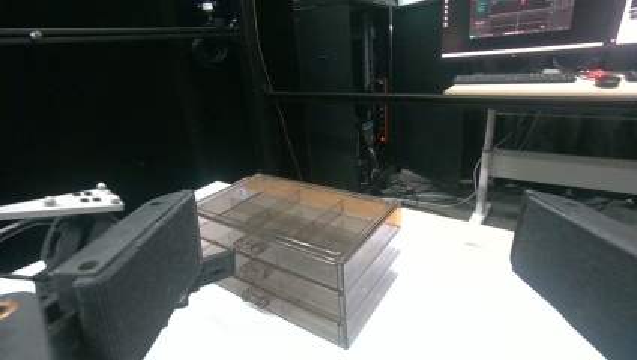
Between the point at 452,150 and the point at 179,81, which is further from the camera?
the point at 452,150

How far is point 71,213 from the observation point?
0.707ft

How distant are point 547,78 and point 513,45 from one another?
0.228 m

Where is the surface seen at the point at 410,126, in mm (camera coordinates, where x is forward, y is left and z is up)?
(2138, -603, 348)

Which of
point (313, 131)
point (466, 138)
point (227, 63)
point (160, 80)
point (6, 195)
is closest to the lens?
point (6, 195)

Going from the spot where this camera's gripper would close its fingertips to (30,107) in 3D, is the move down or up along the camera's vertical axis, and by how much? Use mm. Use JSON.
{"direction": "up", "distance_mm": 230}

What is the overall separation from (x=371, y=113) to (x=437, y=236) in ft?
5.908

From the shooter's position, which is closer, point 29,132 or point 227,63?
point 29,132

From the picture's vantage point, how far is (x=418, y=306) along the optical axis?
0.363 metres

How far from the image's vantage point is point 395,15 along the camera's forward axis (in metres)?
1.977

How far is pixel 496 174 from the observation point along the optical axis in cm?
164.9

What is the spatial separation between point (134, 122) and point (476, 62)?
170.4cm

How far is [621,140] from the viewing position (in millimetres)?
1618

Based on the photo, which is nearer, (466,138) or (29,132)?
(29,132)

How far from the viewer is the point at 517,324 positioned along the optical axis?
32.9 centimetres

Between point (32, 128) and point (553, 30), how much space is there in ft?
6.248

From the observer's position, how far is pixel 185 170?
147.1cm

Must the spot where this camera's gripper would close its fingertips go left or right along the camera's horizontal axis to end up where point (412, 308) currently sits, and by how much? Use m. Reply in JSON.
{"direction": "right", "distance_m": 0.095}

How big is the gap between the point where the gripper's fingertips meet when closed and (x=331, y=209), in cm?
30.4

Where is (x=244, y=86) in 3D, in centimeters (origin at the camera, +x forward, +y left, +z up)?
(157.7, 36.1, 45.3)

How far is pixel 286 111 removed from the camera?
1656mm

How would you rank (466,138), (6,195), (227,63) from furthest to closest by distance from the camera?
1. (466,138)
2. (227,63)
3. (6,195)

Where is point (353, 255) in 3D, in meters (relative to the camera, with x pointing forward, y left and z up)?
(0.296, -0.032, -0.069)

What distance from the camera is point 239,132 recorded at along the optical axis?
1679mm

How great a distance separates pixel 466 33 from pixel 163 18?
50.56 inches

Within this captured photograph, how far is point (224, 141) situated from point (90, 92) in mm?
602

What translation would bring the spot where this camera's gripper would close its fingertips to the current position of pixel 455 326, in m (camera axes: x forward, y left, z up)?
(0.221, -0.132, -0.144)
